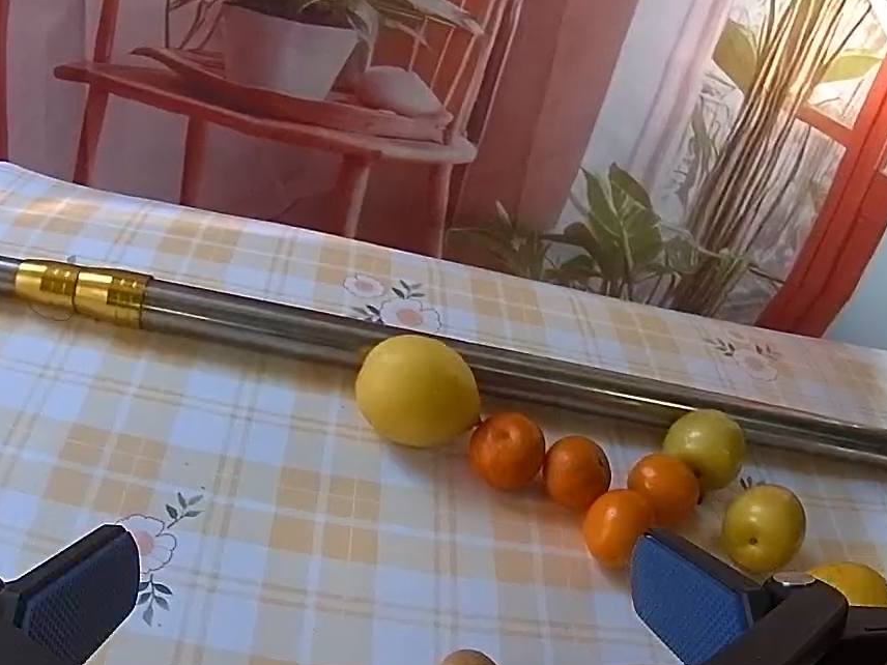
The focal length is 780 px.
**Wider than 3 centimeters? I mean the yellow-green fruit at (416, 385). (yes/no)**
yes

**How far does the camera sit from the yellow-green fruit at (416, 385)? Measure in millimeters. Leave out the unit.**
372

